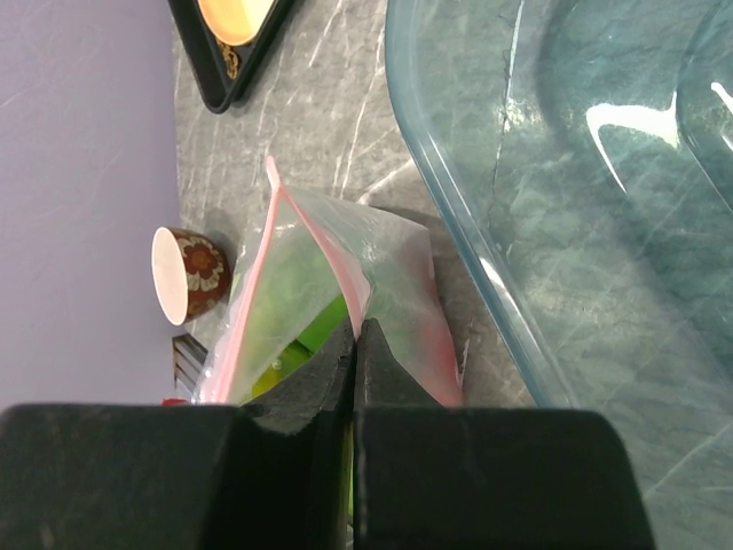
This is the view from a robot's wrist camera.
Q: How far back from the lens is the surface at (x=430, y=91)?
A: 29.2 centimeters
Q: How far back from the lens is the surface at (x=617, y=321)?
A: 22.7 centimeters
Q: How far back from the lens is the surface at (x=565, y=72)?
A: 22.8 centimeters
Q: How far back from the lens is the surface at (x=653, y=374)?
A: 21.8 centimeters
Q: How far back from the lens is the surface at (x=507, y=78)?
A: 25.1 centimeters
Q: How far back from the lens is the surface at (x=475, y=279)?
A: 28.7 centimeters
